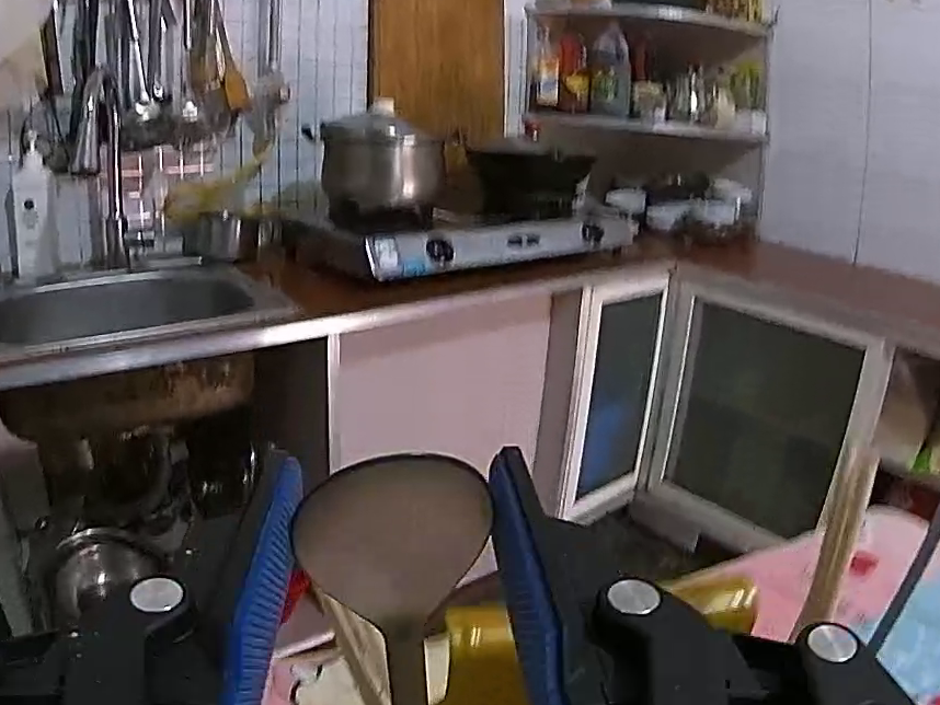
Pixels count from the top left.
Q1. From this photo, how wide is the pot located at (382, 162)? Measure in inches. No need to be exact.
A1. around 9 inches

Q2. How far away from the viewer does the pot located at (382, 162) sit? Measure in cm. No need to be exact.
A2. around 122 centimeters

